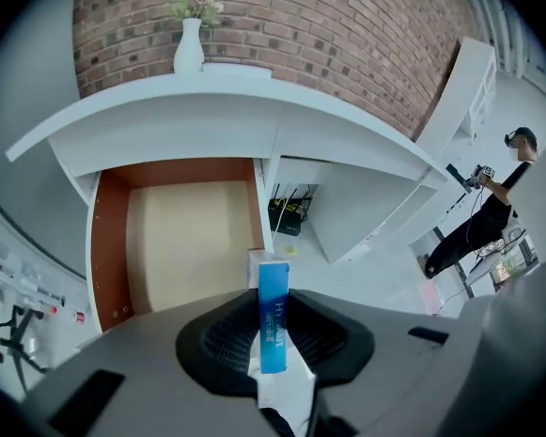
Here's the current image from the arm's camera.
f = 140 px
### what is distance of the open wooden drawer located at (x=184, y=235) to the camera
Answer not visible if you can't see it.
23.5 cm

